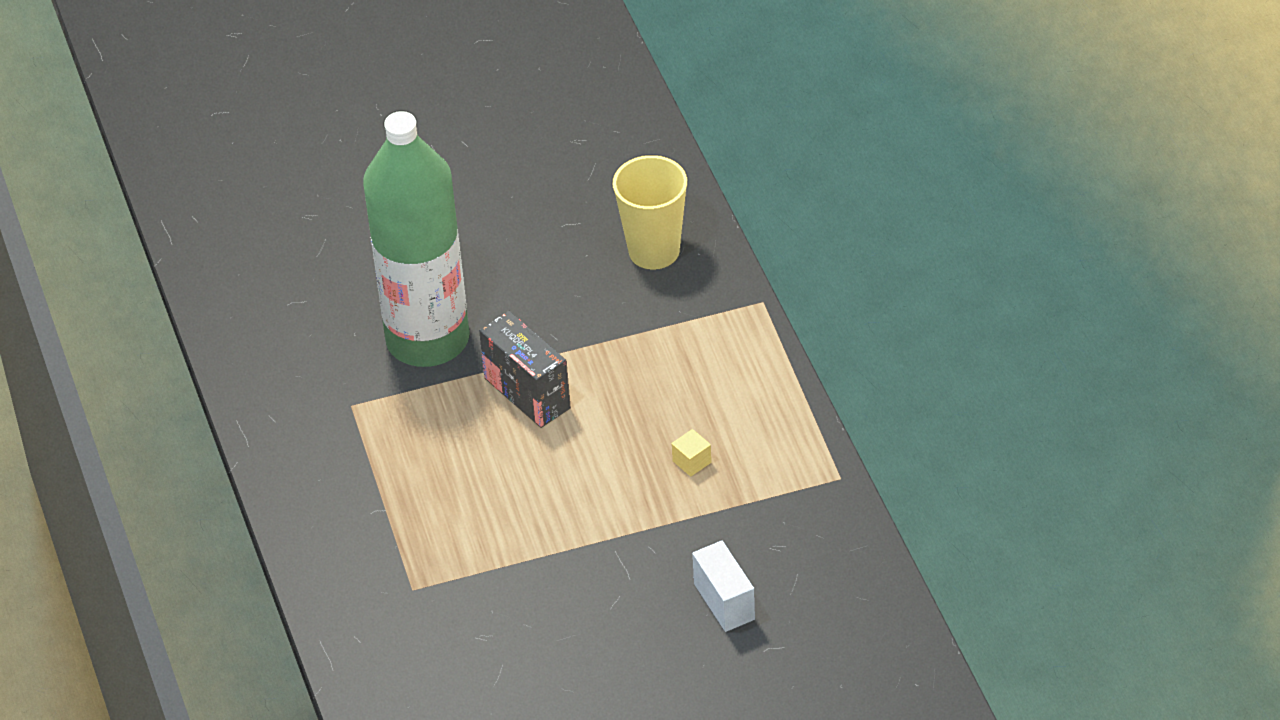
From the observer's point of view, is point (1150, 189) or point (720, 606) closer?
point (720, 606)

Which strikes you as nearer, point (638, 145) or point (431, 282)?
point (431, 282)

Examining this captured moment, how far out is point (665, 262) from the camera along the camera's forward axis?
4068 mm

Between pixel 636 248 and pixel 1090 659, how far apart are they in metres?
0.991

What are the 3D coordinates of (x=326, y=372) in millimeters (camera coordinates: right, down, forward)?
(-324, 13, 3997)

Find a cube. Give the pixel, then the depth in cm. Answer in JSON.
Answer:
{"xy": [691, 453], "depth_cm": 386.5}

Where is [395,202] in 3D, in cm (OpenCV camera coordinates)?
(-24.2, -15.6, 382.1)

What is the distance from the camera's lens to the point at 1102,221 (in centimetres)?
520.6

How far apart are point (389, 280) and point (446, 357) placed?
126 millimetres

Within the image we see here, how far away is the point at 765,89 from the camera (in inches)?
212.72

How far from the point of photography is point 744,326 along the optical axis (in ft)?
13.167

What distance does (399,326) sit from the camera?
3959mm

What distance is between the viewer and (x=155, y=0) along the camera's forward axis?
4.385m

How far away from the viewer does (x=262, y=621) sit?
4.814 meters

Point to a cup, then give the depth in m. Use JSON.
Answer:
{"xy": [651, 209], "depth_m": 3.989}

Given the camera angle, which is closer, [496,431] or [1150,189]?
[496,431]

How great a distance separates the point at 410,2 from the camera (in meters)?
4.364

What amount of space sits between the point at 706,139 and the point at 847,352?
0.441 m

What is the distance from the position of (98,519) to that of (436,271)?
490 millimetres
